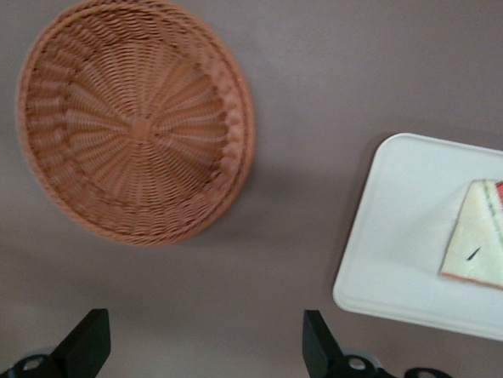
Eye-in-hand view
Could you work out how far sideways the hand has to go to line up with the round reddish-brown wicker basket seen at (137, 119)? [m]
0.112 left

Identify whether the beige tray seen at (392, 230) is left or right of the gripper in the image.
right

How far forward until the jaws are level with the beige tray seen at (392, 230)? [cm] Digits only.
29.3

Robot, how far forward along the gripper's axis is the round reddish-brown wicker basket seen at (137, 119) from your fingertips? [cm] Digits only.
29.3

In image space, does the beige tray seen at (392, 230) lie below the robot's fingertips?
no

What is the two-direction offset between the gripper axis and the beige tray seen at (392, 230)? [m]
0.235 right and 0.027 down

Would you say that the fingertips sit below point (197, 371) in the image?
no

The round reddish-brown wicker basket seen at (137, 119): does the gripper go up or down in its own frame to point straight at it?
up

